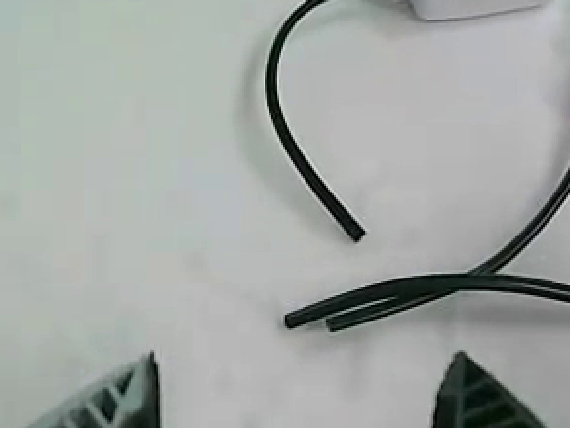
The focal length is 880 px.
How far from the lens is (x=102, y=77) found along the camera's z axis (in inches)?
11.86

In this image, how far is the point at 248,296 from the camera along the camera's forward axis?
253 mm

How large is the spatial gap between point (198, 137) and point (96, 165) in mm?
34

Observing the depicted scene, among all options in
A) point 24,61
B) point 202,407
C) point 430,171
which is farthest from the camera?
point 24,61

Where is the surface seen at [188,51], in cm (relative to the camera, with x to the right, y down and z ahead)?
(-3.4, -5.7, 30.7)

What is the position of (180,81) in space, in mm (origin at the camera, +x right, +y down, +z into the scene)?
(-36, -45, 300)

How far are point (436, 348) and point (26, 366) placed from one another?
0.113m

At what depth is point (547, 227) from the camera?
10.46 inches

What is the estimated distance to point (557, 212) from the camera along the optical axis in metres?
0.269

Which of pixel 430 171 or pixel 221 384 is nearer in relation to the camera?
pixel 221 384

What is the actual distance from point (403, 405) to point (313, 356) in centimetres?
2.7

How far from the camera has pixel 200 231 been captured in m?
0.265

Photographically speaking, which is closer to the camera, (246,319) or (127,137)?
(246,319)

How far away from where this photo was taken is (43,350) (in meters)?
0.243

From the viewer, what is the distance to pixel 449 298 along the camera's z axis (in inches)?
9.94

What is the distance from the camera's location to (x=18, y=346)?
0.244m

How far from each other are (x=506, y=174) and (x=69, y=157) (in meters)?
0.138

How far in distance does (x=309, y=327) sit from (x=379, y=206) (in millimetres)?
47

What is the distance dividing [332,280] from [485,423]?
5.61 inches

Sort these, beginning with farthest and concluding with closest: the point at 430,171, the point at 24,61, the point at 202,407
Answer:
the point at 24,61
the point at 430,171
the point at 202,407

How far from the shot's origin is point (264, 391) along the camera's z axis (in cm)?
23.7

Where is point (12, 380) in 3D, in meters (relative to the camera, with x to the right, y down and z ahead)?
(-0.075, 0.046, 0.238)

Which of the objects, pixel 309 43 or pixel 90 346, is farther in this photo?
pixel 309 43
